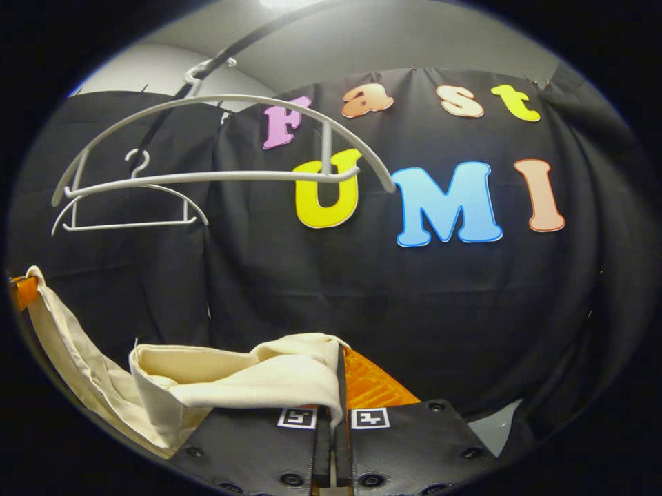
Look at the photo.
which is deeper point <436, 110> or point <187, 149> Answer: point <187, 149>
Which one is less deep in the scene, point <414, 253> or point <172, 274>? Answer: point <414, 253>
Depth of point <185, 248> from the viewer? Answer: roughly 0.869 meters
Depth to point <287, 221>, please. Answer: roughly 0.822 meters
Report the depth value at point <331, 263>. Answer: roughly 0.737 meters
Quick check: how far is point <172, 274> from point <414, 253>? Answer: roughly 0.979 meters
